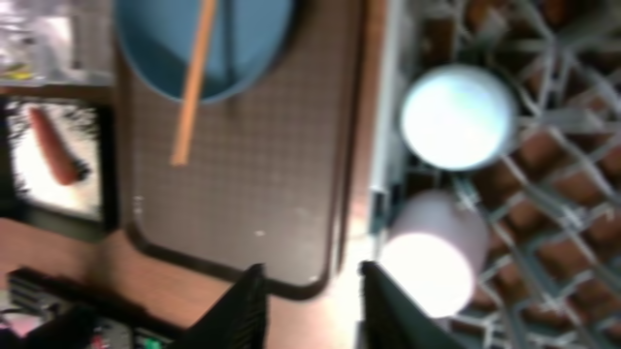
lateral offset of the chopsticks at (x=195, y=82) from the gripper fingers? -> Close to 4.2 in left.
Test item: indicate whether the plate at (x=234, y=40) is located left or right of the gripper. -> Left.
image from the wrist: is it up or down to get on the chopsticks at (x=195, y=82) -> Up, toward the chopsticks at (x=195, y=82).
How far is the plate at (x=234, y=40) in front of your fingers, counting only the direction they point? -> Approximately 11.2 in.
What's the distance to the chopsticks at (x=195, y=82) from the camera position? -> 11.6 in or so.
